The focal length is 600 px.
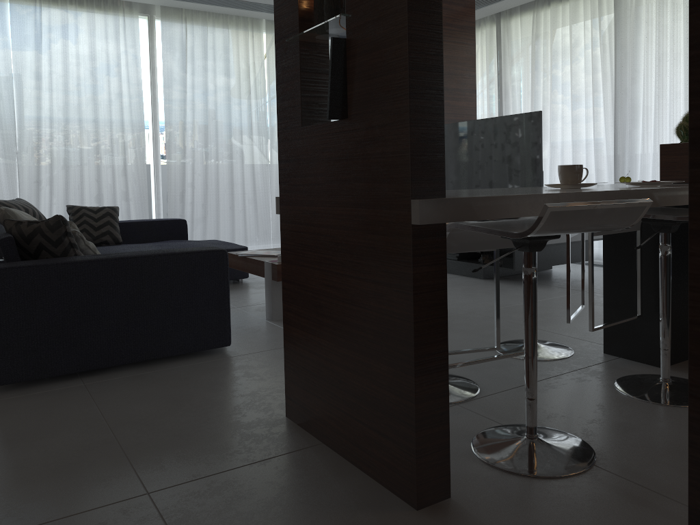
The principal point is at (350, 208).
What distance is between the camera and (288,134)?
1.97m

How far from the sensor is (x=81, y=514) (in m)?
1.49

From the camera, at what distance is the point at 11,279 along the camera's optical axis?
7.86 feet

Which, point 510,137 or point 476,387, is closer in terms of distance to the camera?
point 476,387

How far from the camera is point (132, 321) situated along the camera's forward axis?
2.65 metres

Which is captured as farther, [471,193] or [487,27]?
[487,27]

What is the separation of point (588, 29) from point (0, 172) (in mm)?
5456

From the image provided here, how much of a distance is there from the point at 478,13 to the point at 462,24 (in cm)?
77

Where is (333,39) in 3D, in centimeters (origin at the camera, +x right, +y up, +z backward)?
(-5, 46, -164)

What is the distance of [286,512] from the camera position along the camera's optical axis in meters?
1.48

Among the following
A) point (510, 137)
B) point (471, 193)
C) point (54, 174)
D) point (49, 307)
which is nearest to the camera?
point (471, 193)

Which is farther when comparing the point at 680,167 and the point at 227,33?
the point at 227,33

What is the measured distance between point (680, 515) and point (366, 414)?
785mm

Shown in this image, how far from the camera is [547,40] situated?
6.03 m

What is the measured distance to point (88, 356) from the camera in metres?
2.56

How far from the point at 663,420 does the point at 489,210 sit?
106 cm

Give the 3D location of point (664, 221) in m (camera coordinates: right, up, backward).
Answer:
(1.13, -0.04, -2.17)

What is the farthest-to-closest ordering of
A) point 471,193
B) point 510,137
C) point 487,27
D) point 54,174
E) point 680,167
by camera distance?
point 487,27 → point 54,174 → point 510,137 → point 680,167 → point 471,193

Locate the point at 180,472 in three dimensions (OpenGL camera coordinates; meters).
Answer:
(-0.48, -0.74, -1.70)

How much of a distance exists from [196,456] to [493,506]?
864mm

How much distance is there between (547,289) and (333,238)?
9.80 feet

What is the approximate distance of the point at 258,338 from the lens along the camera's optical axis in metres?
3.15

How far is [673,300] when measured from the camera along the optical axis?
2.54m
